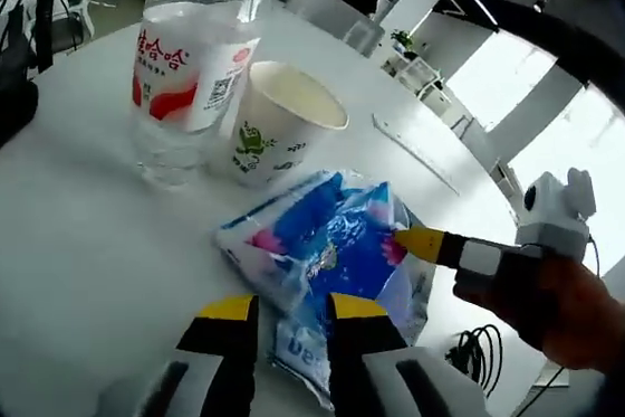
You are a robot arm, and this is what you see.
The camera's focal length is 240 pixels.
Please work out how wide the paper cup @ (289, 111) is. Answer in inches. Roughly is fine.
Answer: 2 inches.
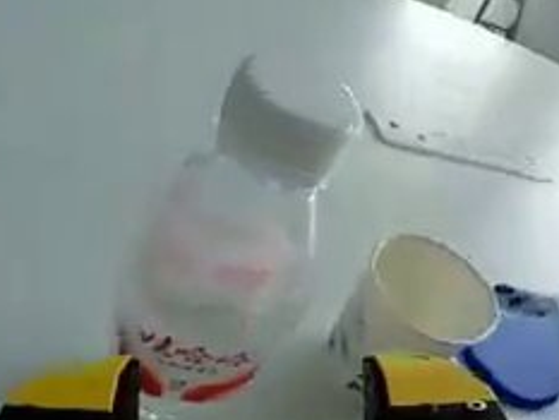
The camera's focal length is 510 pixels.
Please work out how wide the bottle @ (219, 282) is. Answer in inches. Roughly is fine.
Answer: 2 inches.
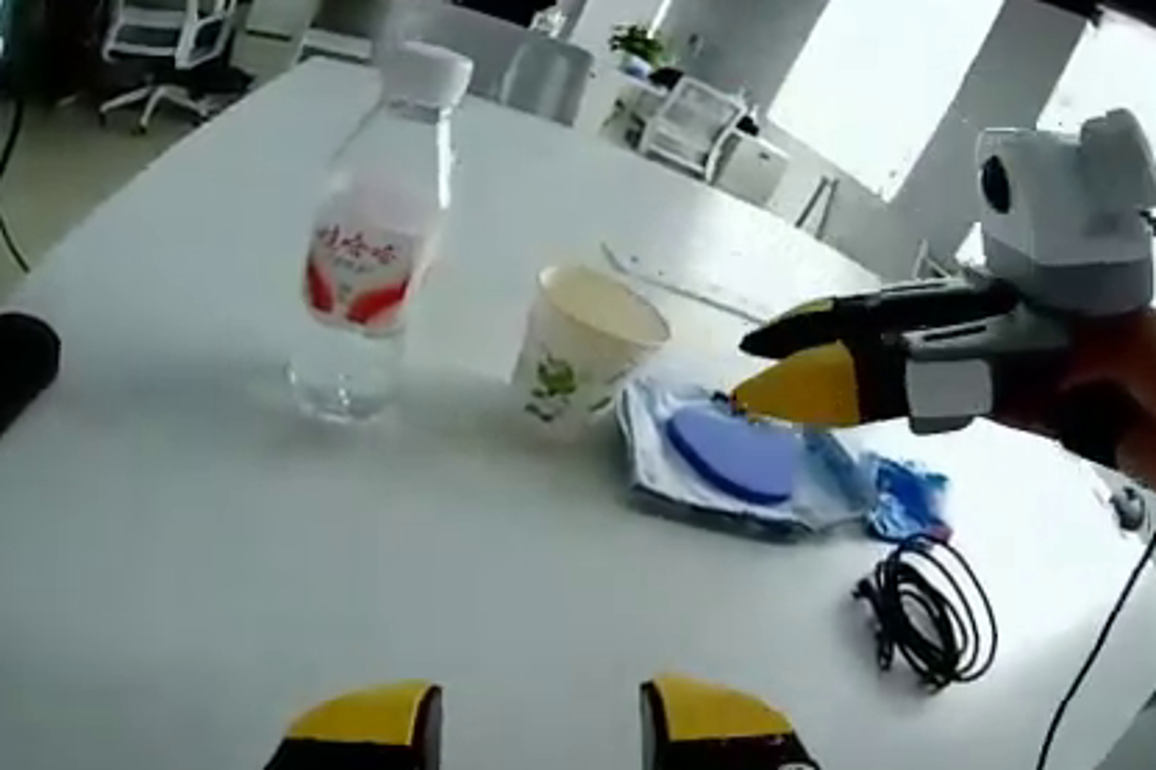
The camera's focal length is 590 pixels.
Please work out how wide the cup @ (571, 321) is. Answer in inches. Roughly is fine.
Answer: 2 inches.
